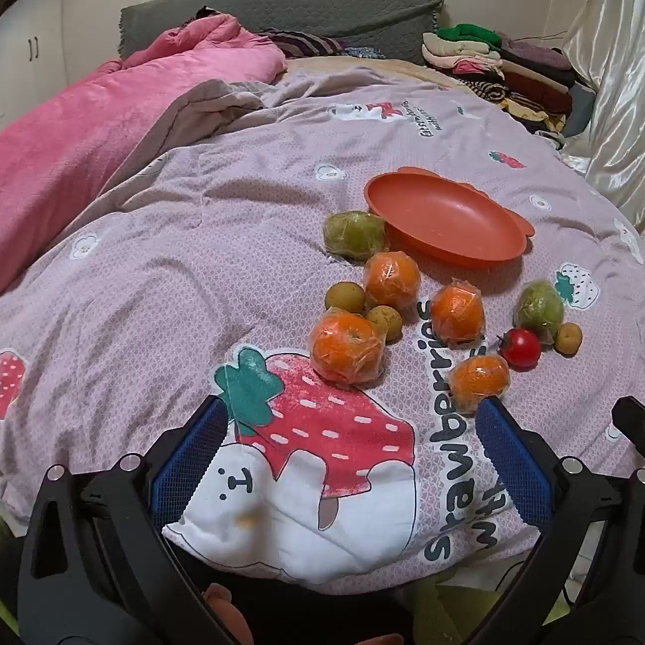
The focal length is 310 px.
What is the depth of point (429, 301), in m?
0.222
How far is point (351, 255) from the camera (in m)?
0.226
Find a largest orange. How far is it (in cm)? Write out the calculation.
Position in the image: (345, 346)
Opposite edges: (309, 338), (382, 357)
Apparent span = √((382 − 309)² + (357 − 338)²) = 75 px
Physical span ≈ 4.2 cm
Distance from the camera = focal length × physical span ÷ apparent span = 310 × 4.2 ÷ 75 = 17.4 cm
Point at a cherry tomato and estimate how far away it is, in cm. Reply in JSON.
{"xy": [519, 348], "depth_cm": 19.3}
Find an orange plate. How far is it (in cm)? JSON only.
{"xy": [453, 223], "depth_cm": 27.9}
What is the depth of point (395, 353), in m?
0.192
